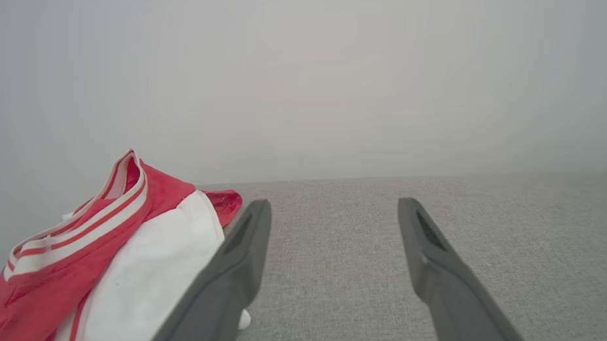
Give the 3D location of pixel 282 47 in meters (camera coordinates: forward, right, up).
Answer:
(0.522, -0.034, 0.201)

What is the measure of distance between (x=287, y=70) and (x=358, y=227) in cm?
31.8

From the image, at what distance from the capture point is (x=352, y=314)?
244 millimetres

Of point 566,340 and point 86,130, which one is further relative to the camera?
point 86,130

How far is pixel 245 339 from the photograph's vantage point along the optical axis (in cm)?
24.1

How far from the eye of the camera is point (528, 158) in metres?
0.603

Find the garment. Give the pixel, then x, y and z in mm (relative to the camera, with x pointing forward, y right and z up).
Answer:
(99, 281), at (227, -133, -73)

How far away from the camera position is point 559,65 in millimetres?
515

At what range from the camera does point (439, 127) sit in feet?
1.895

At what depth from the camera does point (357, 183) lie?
428 mm

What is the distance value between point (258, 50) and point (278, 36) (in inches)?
1.54

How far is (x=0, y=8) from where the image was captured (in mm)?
508

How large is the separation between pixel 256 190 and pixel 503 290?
29.9 centimetres

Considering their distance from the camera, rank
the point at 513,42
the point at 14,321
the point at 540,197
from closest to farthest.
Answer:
the point at 14,321 → the point at 540,197 → the point at 513,42

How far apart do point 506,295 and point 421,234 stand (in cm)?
21.3

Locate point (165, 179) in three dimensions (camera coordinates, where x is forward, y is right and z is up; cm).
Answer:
(34.0, -13.7, -0.9)

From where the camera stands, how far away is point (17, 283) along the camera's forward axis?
0.189m

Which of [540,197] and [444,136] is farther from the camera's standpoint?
[444,136]
